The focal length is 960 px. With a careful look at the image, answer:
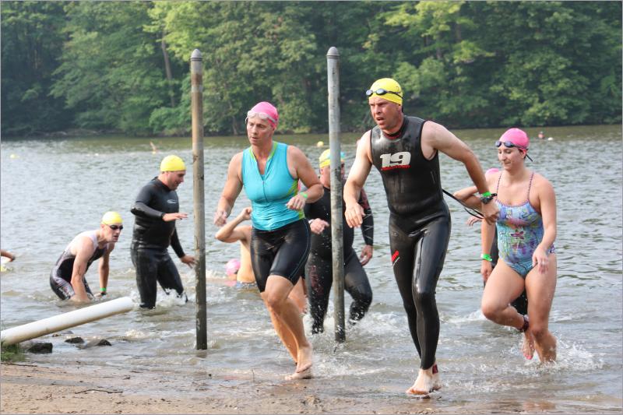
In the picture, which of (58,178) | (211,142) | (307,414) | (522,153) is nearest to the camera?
(307,414)

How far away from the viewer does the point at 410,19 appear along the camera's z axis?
62.8 metres

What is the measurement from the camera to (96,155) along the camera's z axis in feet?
171

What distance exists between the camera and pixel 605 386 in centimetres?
763

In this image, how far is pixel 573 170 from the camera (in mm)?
31875

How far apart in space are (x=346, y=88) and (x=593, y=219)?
4570 centimetres

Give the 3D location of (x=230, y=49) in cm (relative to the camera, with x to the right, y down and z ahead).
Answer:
(-541, -1062, 6438)

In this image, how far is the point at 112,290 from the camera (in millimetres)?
13953

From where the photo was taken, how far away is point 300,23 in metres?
65.0

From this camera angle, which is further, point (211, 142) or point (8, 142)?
point (8, 142)

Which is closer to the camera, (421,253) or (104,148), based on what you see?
(421,253)

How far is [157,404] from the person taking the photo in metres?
6.29

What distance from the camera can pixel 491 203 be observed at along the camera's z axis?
7070 millimetres

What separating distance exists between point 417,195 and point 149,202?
4.86 m

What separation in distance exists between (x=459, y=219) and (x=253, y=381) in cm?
1438

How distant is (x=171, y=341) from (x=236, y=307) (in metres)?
2.28

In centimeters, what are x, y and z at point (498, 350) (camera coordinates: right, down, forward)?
(180, 138, 926)

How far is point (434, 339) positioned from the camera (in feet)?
22.4

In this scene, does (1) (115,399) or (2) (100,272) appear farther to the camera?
(2) (100,272)

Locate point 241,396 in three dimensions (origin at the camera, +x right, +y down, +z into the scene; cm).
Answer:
(-49, 134, 678)

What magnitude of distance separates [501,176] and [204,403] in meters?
3.15

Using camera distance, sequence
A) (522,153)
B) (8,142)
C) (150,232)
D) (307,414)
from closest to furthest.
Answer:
(307,414) < (522,153) < (150,232) < (8,142)

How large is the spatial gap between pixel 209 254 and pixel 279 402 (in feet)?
37.4
